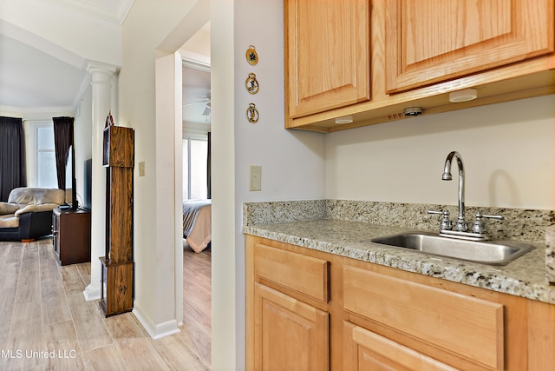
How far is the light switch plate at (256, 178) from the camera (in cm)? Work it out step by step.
Opposite edges: (255, 165), (255, 191)
Physical size ≈ 12.4 cm
Size in the image = 191 − 165 = 26 px
Focal length ≈ 300 px
Depth = focal length × physical size ÷ size in the image = 300 × 12.4 ÷ 26 = 143.1 cm
